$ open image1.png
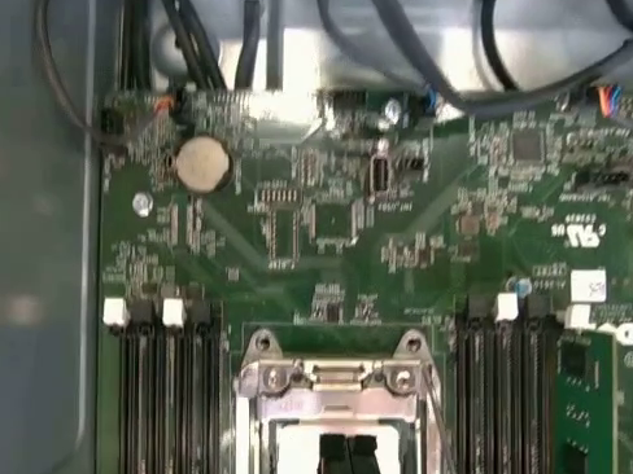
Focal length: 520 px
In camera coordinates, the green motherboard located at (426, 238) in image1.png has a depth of 19.3 cm.
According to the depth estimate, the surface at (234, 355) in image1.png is 19.0 cm from the camera.
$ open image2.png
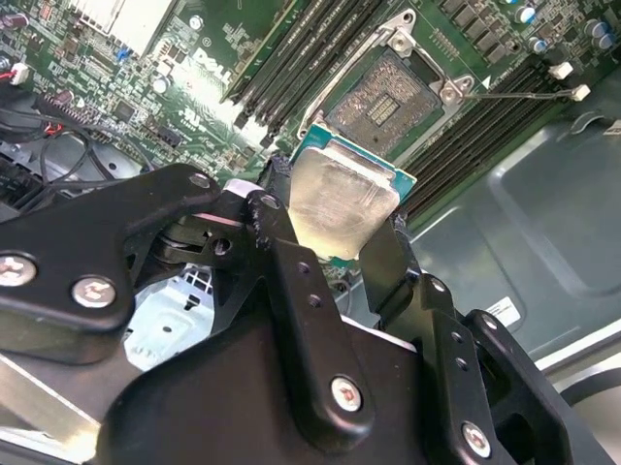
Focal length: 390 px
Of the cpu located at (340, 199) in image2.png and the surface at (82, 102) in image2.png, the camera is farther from the surface at (82, 102) in image2.png.
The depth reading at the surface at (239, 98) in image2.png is 24.9 cm.
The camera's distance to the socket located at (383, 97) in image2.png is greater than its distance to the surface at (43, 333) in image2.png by 19.1 cm.
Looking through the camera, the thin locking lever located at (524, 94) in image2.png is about 24.1 cm away.
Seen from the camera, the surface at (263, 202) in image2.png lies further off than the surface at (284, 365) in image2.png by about 4.4 cm.
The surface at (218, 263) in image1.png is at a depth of 19.3 cm.
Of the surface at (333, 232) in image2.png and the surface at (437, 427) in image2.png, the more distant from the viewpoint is the surface at (333, 232) in image2.png.
